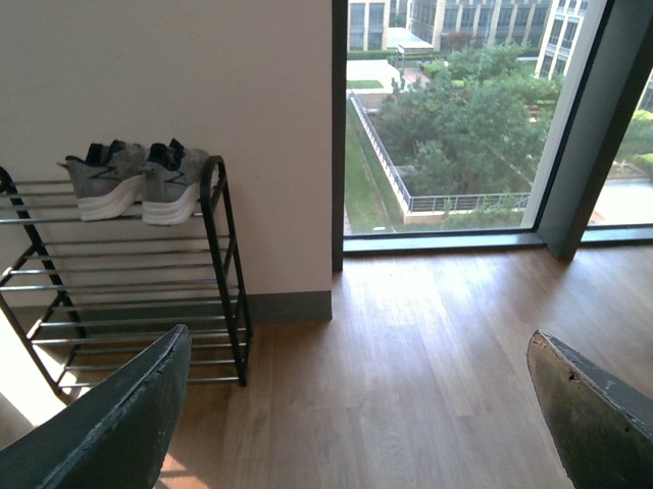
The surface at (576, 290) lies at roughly 1.31 metres from the camera.
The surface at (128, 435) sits 0.07 metres from the camera.
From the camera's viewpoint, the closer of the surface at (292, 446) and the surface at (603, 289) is the surface at (292, 446).
